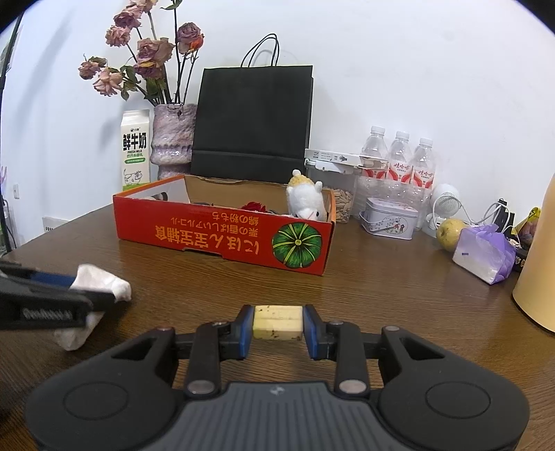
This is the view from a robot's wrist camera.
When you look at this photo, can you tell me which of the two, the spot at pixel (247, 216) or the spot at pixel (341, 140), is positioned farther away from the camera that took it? The spot at pixel (341, 140).
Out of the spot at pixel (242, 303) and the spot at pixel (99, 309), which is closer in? The spot at pixel (99, 309).
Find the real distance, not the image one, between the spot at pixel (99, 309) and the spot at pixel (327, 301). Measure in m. About 0.217 m.
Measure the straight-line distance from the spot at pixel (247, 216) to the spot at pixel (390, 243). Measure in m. About 0.293 m.
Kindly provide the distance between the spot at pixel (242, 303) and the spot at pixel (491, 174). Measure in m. About 0.711 m.
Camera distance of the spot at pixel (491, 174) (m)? About 0.497 m.
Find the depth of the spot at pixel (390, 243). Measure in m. About 0.455 m.
